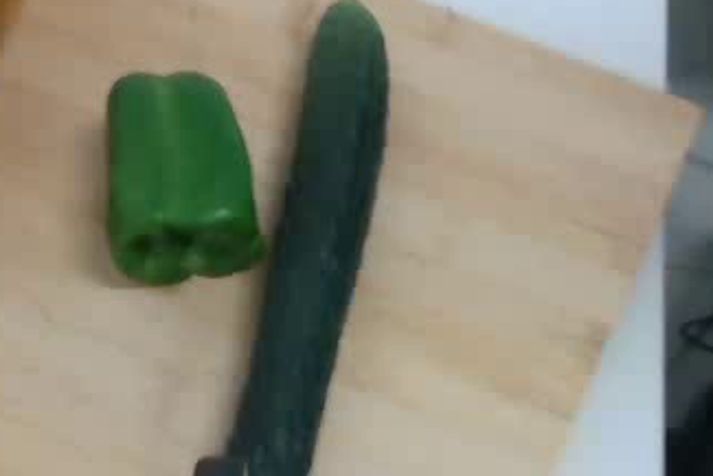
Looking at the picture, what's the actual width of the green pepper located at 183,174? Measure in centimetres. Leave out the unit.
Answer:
5.8
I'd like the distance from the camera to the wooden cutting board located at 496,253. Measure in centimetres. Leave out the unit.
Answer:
58.8
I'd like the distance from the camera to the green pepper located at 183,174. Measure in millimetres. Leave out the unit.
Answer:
531
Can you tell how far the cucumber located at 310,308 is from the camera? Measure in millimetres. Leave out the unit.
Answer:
541
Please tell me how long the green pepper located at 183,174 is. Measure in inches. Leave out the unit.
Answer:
3.3
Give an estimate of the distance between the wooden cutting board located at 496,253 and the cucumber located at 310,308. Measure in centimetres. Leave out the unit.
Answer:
9.9
